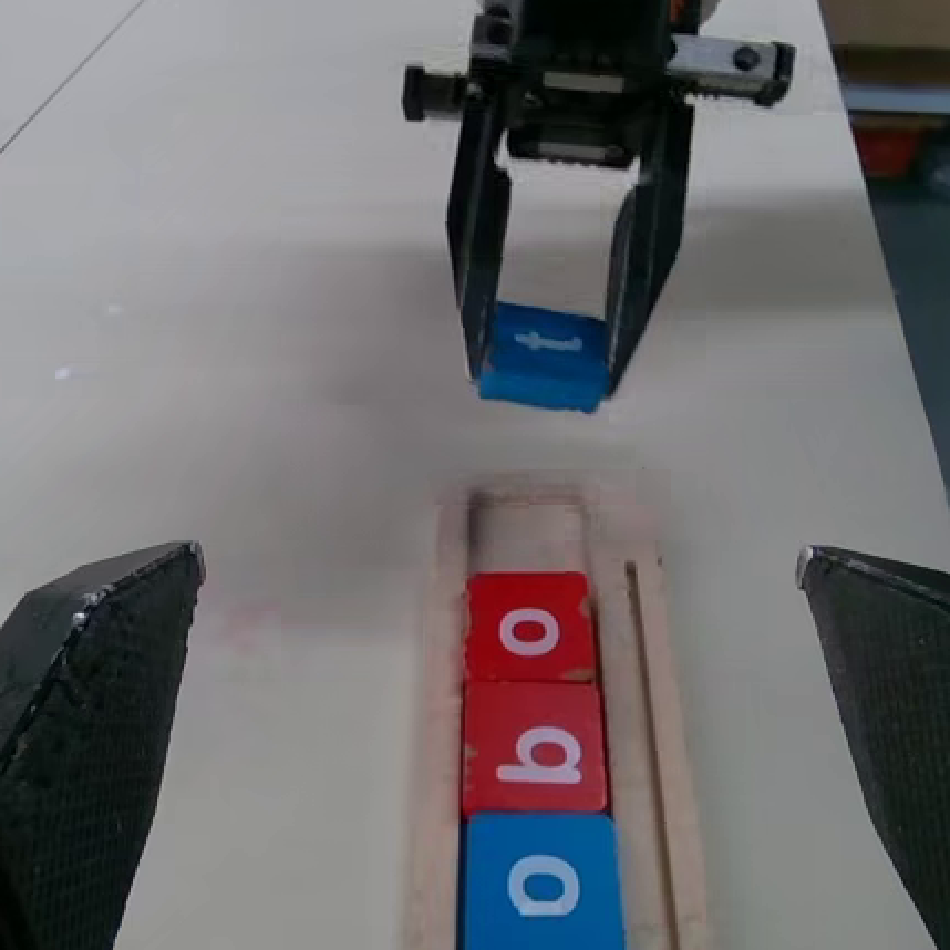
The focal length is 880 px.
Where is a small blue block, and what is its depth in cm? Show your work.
Location: (539, 871)
Endpoints: (463, 894), (618, 894)
Size in pixels = 618 - 463 = 155 px
Real size ≈ 3.1 cm
Depth = focal length * real size / size in pixels = 880 * 3.1 / 155 = 17.6 cm
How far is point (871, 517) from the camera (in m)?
0.237
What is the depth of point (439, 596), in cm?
22.3
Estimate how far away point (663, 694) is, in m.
0.202
